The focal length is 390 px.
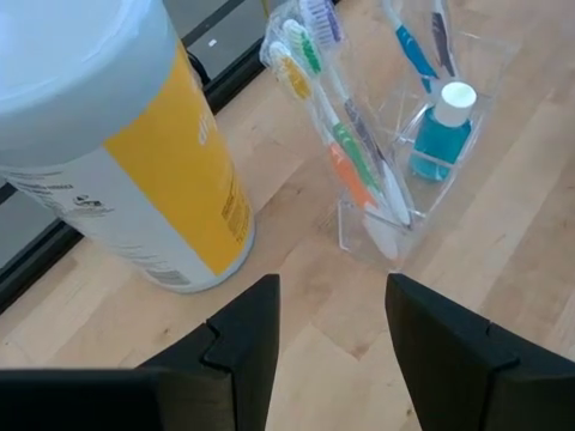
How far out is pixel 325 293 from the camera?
0.983ft

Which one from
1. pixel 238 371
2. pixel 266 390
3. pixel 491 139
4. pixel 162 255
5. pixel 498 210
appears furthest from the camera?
pixel 491 139

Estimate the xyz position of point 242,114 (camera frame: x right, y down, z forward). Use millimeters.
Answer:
(-45, -102, 393)

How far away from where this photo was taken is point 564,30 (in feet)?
1.287

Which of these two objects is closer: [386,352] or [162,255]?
[162,255]

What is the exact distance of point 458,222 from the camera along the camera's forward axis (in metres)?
0.313

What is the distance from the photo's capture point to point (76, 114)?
0.459 ft

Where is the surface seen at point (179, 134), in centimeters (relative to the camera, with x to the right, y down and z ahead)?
(-5.1, -3.8, 18.4)

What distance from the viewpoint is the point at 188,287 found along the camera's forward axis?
30.1cm

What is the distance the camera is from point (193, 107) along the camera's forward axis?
0.632 ft

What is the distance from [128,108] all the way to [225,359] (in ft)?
0.401

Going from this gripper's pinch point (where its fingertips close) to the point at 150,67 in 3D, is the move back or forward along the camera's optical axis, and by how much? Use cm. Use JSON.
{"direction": "forward", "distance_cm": 4.5}

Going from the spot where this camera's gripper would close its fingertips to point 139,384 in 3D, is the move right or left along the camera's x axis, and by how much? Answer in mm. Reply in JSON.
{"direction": "left", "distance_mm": 26}

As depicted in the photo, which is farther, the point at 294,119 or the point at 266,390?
the point at 294,119

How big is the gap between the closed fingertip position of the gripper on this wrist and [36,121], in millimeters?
116

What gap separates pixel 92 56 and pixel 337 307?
0.746 ft

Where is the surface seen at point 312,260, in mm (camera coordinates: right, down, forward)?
(20, 36, 313)

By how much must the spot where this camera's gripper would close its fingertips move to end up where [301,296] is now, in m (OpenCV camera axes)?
(-0.002, 0.043, 0.192)

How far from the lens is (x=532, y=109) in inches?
13.91

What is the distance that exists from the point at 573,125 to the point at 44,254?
1.561ft

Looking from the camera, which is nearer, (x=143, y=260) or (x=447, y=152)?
(x=143, y=260)

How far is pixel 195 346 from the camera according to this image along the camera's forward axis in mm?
66

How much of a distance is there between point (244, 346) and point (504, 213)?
308 millimetres

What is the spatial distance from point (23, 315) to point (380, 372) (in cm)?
29.1

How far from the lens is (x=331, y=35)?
21.3cm

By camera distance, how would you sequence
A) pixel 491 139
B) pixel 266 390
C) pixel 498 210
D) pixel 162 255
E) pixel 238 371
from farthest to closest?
pixel 491 139 → pixel 498 210 → pixel 162 255 → pixel 266 390 → pixel 238 371

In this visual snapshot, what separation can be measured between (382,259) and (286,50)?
182 millimetres
